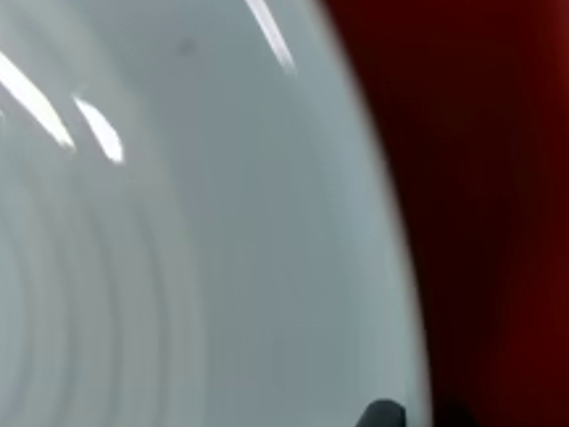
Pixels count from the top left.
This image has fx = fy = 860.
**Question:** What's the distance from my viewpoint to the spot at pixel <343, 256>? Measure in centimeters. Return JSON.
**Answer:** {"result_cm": 10.4}

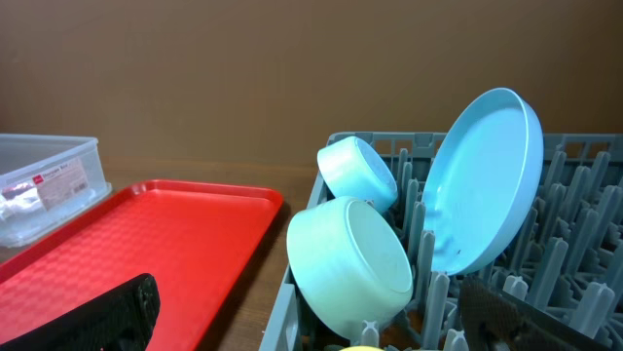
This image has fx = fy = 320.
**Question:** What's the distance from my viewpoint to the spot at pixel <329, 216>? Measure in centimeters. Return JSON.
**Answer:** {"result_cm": 24.4}

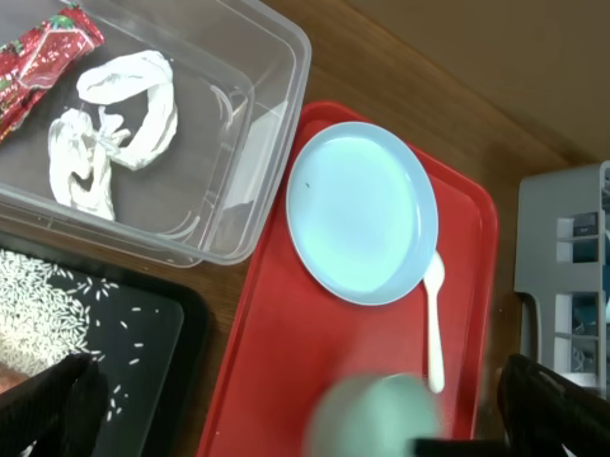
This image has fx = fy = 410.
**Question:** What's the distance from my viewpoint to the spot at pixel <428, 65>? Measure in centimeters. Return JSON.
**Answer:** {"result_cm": 51.3}

